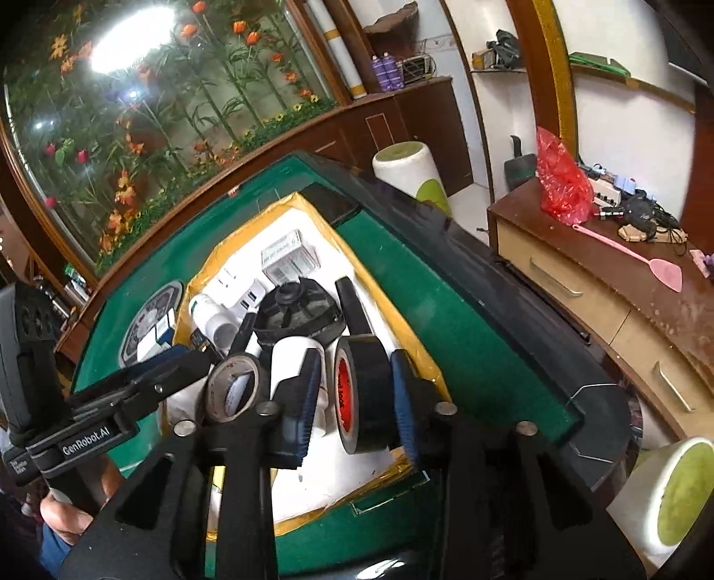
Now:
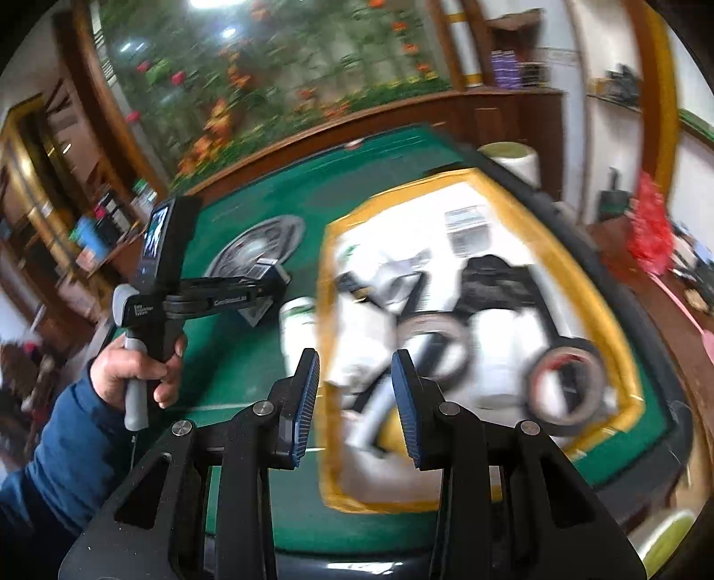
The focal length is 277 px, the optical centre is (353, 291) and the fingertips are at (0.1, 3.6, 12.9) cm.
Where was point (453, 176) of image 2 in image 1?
[281, 205]
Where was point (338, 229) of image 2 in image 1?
[195, 287]
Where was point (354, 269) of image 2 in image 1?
[198, 326]
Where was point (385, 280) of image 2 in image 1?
[214, 331]
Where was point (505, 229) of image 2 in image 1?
[328, 246]
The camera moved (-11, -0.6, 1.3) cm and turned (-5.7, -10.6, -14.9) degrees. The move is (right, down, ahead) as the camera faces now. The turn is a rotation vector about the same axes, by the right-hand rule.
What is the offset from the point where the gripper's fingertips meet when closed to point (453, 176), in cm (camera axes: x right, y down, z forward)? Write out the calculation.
Match in image 1: (281, 205)
Lens distortion: too large to triangulate
Depth ≈ 27.9 cm
Right of the camera ≈ 11.4 cm
Down from the camera ≈ -13.1 cm
From the fingertips = (right, down, depth) − fingertips = (11.4, -13.1, 27.9) − (0.1, 3.6, 12.9) = (11.3, -16.7, 15.0) cm
If I closed now, would that point be between the fingertips? no
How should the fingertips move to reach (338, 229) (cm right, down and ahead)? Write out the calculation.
Match in image 1: (195, 287)
Lens distortion: too large to triangulate
Depth ≈ 31.9 cm
Right of the camera ≈ -1.8 cm
Down from the camera ≈ -7.3 cm
From the fingertips = (right, down, depth) − fingertips = (-1.8, -7.3, 31.9) − (0.1, 3.6, 12.9) = (-1.9, -10.9, 19.0) cm
If I closed now, would that point be between the fingertips? no
